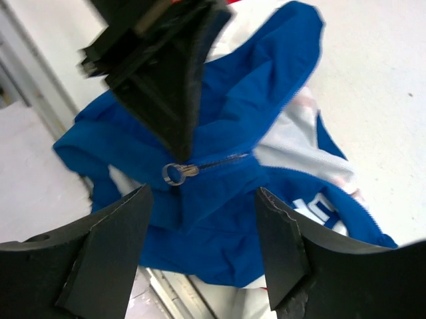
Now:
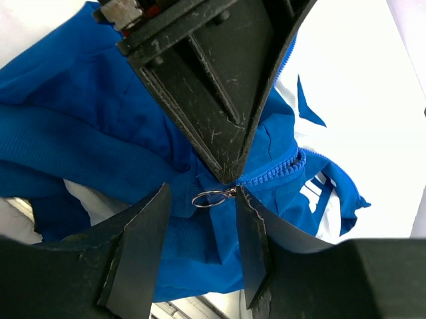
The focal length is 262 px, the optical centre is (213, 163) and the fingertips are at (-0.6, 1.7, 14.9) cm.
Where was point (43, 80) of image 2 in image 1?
[107, 106]
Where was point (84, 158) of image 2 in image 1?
[120, 152]
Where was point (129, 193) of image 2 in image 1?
[141, 175]
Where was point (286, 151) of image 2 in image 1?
[231, 148]
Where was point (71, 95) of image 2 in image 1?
[120, 113]
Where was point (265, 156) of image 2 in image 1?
[210, 148]
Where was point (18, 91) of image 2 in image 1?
[95, 111]
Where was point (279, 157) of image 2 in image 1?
[224, 151]
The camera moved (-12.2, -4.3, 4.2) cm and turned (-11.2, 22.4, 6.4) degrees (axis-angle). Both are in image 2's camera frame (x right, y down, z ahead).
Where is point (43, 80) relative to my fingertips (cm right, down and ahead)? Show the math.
Same point in image 1: (107, 106)
Lens distortion: small
Corrected for the turn = (107, 106) rotated by (11.2, -22.4, -6.4) degrees = (-72, 45)
Shift in x = -72 − 43 = -115 px
Pixels from centre = -72 − 213 = -285 px
Depth = (focal length × move right − pixels from centre × move ahead) / shift = (262 × (-12.2) − (-285) × 4.2) / (-115) = (-3196.4 − (-1197)) / (-115) = -1999.4 / (-115) = 17.4 cm
Right of the camera ≈ -11.5 cm
Down from the camera ≈ -5.6 cm
Offset = (right, down, depth) − fingertips = (-11.5, -5.6, 17.4) − (-0.6, 1.7, 14.9) = (-10.9, -7.3, 2.5) cm
Is that point where the fingertips would close? no
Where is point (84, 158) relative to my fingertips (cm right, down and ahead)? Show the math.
Same point in image 1: (120, 152)
Lens distortion: small
Corrected for the turn = (120, 152) rotated by (11.2, -22.4, -6.4) degrees = (-32, 109)
Shift in x = -32 − 84 = -116 px
Pixels from centre = -32 − 213 = -245 px
Depth = (focal length × move right − pixels from centre × move ahead) / shift = (262 × (-12.2) − (-245) × 4.2) / (-116) = (-3196.4 − (-1029)) / (-116) = -2167.4 / (-116) = 18.7 cm
Right of the camera = (x − centre x) × depth / focal length = (84 − 213) × 18.7 / 262 = -9.2 cm
Down from the camera = (y − centre y) × depth / focal length = (158 − 163) × 18.7 / 262 = -0.4 cm
Offset = (right, down, depth) − fingertips = (-9.2, -0.4, 18.7) − (-0.6, 1.7, 14.9) = (-8.6, -2.1, 3.8) cm
Is that point where the fingertips would close? no
